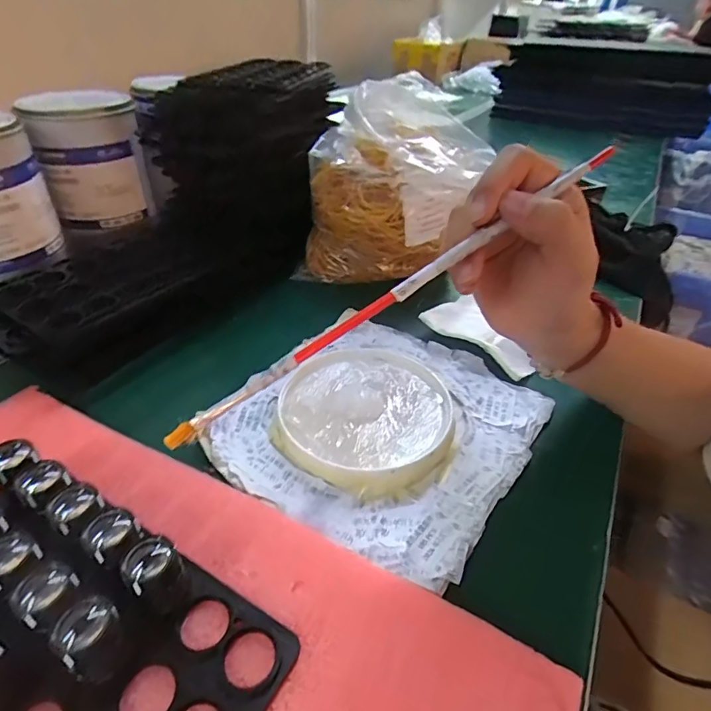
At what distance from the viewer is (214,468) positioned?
0.295m

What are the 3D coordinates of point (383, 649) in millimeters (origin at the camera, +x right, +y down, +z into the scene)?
(13, 132, 208)

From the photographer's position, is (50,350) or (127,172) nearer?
(50,350)

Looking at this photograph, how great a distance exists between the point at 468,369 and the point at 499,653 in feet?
0.692

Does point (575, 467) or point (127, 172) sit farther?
point (127, 172)

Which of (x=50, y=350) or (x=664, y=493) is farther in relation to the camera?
(x=664, y=493)

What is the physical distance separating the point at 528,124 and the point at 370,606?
130.2cm

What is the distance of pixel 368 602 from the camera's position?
22.2 centimetres

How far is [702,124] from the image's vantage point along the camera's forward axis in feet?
3.536

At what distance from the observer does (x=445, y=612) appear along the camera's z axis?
22.0 centimetres

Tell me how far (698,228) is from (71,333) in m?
1.804

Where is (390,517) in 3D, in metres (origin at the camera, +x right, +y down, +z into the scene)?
(0.021, 0.094, 0.271)

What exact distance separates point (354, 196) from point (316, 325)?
0.136 meters

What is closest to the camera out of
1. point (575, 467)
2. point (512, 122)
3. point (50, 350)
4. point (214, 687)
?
point (214, 687)

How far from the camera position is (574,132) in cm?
119.3

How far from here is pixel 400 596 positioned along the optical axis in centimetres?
22.4

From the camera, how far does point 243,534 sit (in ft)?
0.827

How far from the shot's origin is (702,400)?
32.2cm

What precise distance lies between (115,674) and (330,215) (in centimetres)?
38.2

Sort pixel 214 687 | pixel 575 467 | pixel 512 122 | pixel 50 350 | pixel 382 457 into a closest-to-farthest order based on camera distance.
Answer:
pixel 214 687, pixel 382 457, pixel 50 350, pixel 575 467, pixel 512 122

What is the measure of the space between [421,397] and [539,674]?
0.174 metres

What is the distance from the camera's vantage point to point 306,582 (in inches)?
9.08

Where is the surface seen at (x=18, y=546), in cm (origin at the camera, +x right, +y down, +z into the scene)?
(-15.1, 8.5, 20.8)
